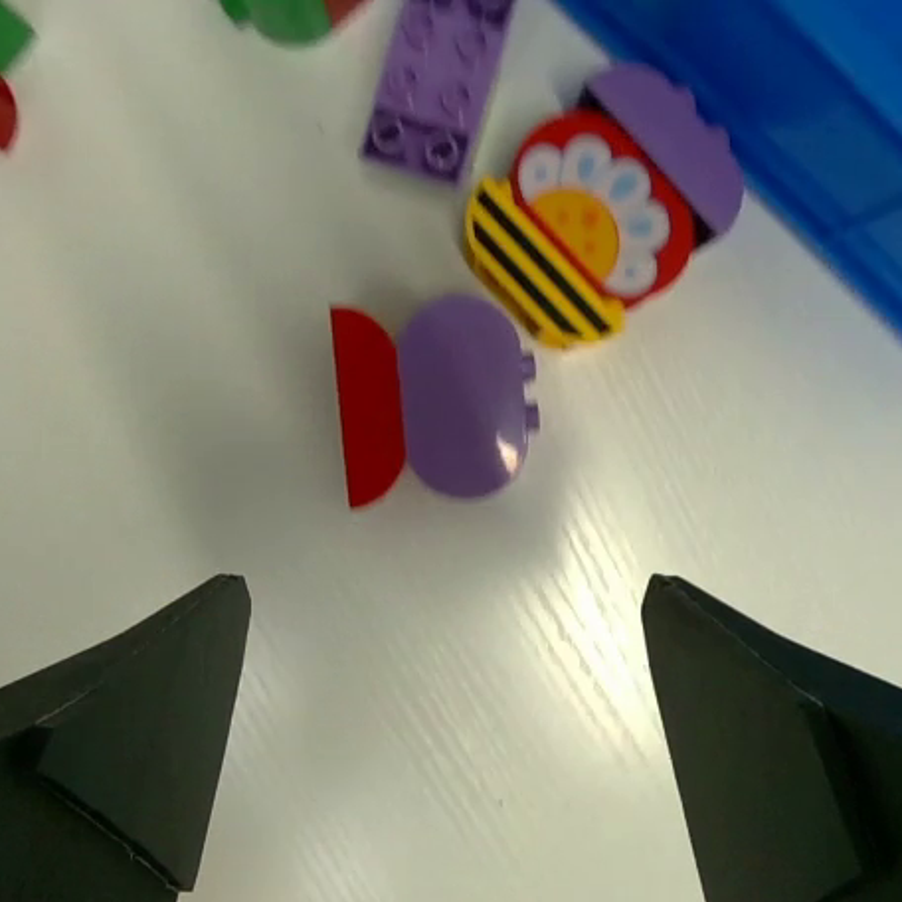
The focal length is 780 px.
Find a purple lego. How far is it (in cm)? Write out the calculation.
Location: (440, 68)
Opposite edges: (384, 66), (487, 93)
Span in pixels = sqrt((487 - 384)**2 + (93 - 66)**2) = 106 px
True span ~ 3.1 cm
Depth = focal length * true span / span in pixels = 780 * 3.1 / 106 = 22.8 cm
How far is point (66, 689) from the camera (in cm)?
9.1
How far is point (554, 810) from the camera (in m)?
0.283
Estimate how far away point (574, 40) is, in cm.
26.0
